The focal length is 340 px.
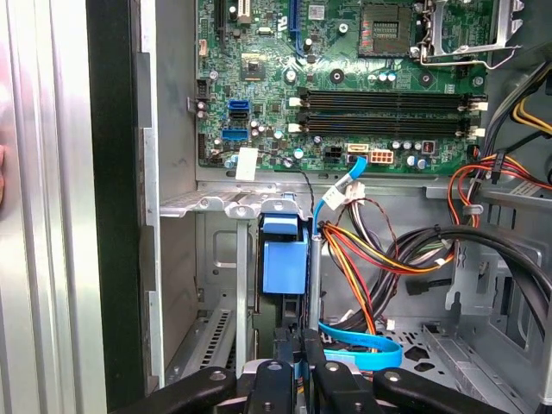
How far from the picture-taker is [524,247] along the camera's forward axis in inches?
9.06

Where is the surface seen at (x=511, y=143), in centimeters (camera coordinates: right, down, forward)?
(21.0, -6.1, 30.1)

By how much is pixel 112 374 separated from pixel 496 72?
361 mm

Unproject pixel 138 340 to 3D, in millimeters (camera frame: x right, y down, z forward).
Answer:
(-65, 61, 160)

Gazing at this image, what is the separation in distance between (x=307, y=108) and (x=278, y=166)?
5.5cm

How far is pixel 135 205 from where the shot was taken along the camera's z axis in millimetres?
152

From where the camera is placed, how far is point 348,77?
0.947ft

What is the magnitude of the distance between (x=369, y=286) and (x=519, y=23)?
24.0 centimetres

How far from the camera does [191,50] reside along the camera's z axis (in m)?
0.281

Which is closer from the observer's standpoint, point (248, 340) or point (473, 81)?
point (248, 340)

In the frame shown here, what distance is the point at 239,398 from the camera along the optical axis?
0.339ft

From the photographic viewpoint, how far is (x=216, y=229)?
0.326 m

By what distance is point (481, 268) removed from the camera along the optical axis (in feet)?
0.880

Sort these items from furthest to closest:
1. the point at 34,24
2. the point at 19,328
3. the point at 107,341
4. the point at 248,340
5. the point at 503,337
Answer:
the point at 19,328
the point at 34,24
the point at 503,337
the point at 248,340
the point at 107,341

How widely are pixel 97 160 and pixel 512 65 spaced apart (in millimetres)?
322

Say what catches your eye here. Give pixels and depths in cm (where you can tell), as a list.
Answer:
- thin blue cable (369, 360)
- disk (284, 264): 16.9 cm

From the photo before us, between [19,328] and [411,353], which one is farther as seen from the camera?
[19,328]

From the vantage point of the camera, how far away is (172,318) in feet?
0.800
